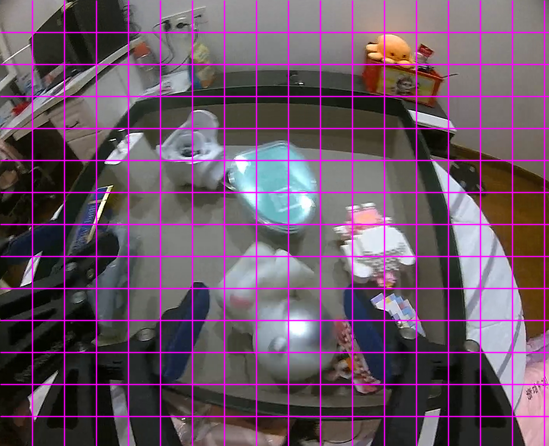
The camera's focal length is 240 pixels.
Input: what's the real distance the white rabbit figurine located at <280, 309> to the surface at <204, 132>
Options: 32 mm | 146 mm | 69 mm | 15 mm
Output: 146 mm
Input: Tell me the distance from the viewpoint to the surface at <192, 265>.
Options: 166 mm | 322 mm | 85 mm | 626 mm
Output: 166 mm
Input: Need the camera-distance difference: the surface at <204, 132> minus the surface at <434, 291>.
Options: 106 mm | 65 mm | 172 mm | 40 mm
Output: 65 mm
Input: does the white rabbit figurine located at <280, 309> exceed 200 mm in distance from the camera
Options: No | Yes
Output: No
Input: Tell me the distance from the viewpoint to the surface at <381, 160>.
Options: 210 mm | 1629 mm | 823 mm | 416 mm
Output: 210 mm
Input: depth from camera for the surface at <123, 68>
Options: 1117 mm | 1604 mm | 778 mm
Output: 778 mm
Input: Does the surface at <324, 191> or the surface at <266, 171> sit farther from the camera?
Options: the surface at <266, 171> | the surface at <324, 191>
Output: the surface at <324, 191>
